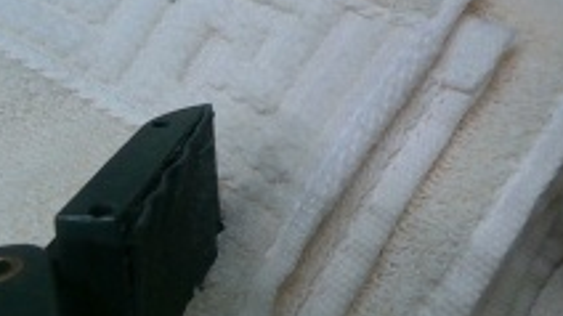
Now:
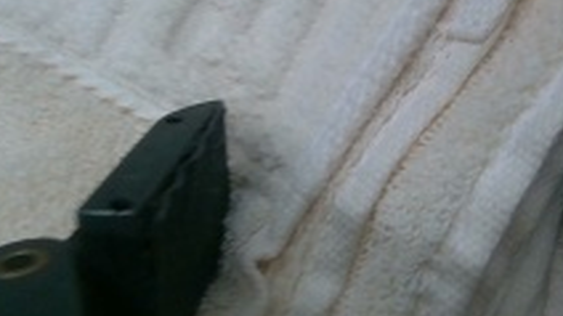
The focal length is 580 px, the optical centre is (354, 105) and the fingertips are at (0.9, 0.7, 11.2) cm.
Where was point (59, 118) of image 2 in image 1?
[77, 135]
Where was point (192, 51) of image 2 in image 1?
[202, 79]
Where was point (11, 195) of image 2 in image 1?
[24, 208]
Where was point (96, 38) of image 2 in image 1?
[119, 67]
